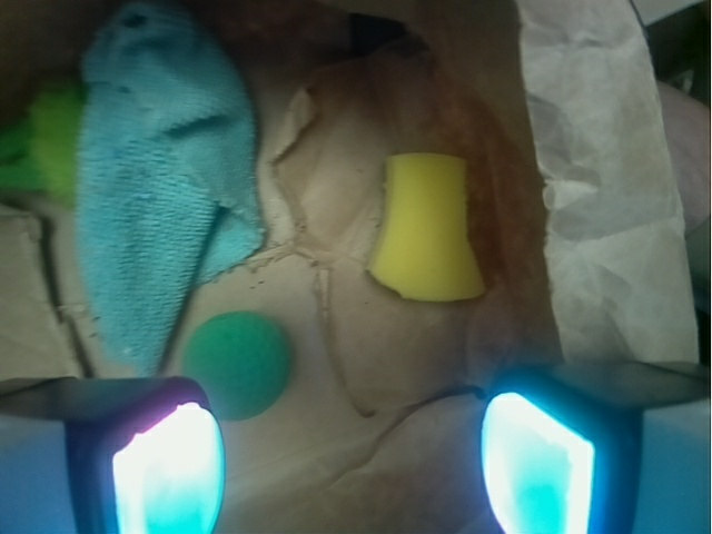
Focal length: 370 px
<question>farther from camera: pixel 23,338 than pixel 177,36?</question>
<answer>yes</answer>
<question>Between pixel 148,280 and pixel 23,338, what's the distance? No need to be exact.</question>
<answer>The distance is about 7 centimetres.</answer>
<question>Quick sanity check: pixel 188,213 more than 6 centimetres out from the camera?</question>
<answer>yes</answer>
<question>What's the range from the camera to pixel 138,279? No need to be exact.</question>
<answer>12 centimetres.</answer>
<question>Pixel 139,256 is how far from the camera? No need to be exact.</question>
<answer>Close to 12 centimetres.</answer>
